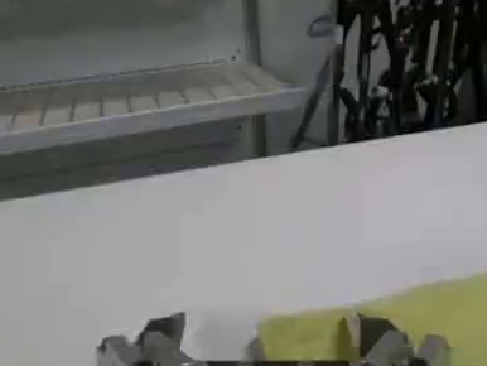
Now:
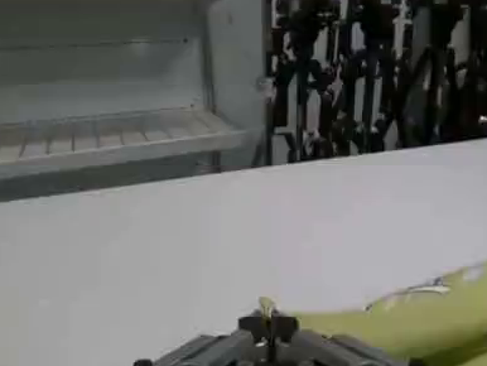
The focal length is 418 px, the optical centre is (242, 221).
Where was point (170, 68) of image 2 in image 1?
[209, 13]
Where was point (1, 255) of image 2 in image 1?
[10, 298]
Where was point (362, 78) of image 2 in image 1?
[437, 20]
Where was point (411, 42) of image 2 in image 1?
out of view
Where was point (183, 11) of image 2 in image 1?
out of view
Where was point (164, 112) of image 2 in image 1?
[202, 67]
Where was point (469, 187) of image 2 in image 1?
out of view
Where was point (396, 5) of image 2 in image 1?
out of view
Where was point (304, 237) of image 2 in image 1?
[469, 271]
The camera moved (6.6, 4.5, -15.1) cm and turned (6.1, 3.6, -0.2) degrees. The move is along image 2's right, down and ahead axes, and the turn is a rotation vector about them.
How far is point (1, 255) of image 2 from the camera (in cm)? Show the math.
Match in image 1: (10, 298)
Lens distortion: small
Corrected for the turn = (10, 298) rotated by (-6.1, -3.6, 0.2) degrees = (-33, 348)
Shift in y = 348 - 255 = 93 px
Pixels from centre = 348 - 221 = 127 px
Depth = (focal length * move down - pixels from centre * move ahead) / shift = (418 * 4.5 - 127 * (-15.1)) / 93 = (1881 - (-1917.7)) / 93 = 3798.7 / 93 = 40.8 cm
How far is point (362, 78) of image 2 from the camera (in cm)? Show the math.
Match in image 1: (437, 20)
Lens distortion: small
Corrected for the turn = (437, 20) rotated by (-6.1, -3.6, 0.2) degrees = (399, 77)
Shift in x = 399 - 362 = 37 px
Pixels from centre = 399 - 242 = 157 px
Depth = (focal length * move right - pixels from centre * move ahead) / shift = (418 * 6.6 - 157 * (-15.1)) / 37 = (2758.8 - (-2370.7)) / 37 = 5129.5 / 37 = 138.6 cm
